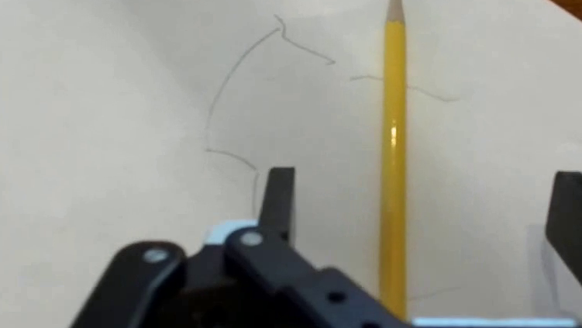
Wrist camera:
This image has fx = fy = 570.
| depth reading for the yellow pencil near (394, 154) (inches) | 7.1 |
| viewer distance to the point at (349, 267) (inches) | 6.8 |
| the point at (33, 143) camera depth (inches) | 6.9 |
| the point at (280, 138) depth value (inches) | 7.2 |
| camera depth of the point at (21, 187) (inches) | 6.7 |
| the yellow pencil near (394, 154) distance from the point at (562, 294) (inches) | 2.6 |
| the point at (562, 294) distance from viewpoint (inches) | 6.8 |
